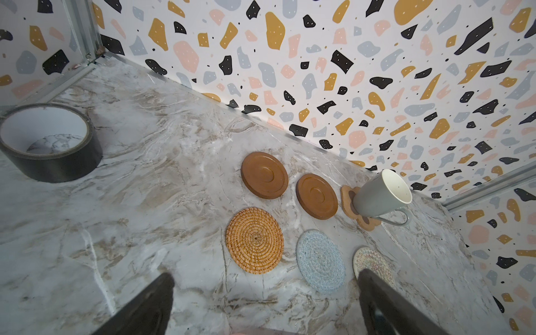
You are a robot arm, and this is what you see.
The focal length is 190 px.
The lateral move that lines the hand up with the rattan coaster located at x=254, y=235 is 16 mm left.
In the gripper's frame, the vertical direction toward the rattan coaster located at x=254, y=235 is down.
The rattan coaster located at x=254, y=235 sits 332 mm from the camera.
